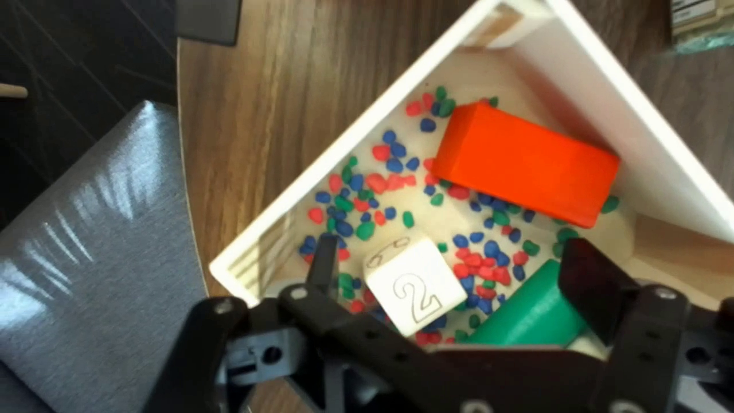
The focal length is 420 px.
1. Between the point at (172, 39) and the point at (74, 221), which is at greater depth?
The point at (172, 39)
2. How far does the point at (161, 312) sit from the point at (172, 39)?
754 mm
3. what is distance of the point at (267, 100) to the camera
184 mm
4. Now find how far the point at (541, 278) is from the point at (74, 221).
951 mm
